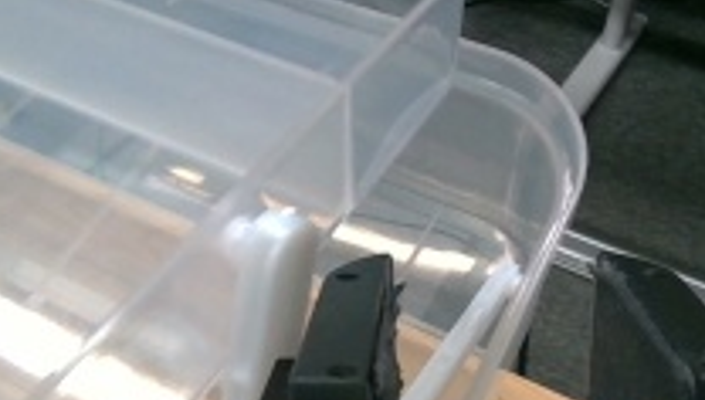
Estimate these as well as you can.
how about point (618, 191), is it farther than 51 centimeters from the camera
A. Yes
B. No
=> A.
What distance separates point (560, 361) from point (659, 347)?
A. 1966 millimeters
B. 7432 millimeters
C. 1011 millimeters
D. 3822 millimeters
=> C.
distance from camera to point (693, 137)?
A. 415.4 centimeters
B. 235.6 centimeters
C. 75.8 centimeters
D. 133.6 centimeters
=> D.
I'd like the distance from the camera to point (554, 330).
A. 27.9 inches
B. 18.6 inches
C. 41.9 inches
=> C.
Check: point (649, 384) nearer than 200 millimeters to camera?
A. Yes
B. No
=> A.
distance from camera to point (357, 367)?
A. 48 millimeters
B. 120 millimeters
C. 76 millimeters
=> C.
